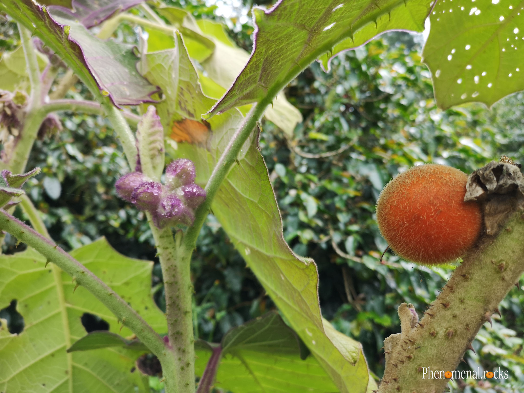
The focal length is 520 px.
**Question:** How far back from the orange fuzzy fruit seen at x=428, y=214 is the spot at x=11, y=101 along the optical axis? In centimeters, please.
**Answer:** My estimate is 10.0 cm.

**Question:** I need the actual distance from the purple flower bud cluster seen at x=166, y=194 to the orange fuzzy fruit seen at x=428, y=214, not the on-screen one. In centimeters, please.
**Answer:** Close to 13.2 cm.

**Question:** Which is further into the scene, the spot at x=179, y=107 or the spot at x=266, y=61?
**Answer:** The farther one is the spot at x=179, y=107.

**Question:** The purple flower bud cluster seen at x=166, y=194 nearer to the lens than the spot at x=446, y=304? True or false?
**Answer:** False

**Question:** How far apart, point to point, are the spot at x=266, y=61 and the spot at x=179, y=107? In centimeters, please.
**Answer:** It comes to 10.2 cm.

